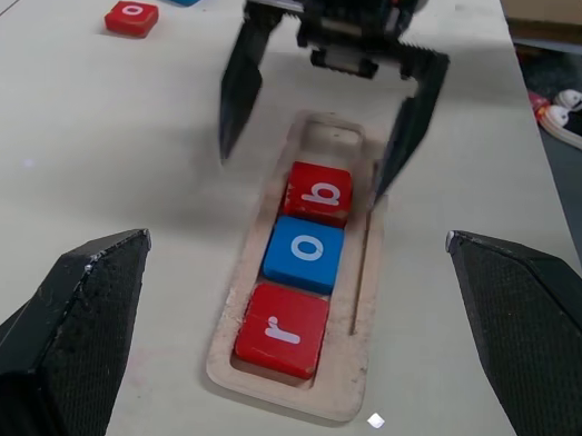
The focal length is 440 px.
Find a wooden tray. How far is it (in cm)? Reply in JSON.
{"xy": [289, 395], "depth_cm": 16.1}
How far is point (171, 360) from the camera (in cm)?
16.9
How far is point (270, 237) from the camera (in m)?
0.21
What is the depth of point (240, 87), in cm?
21.8
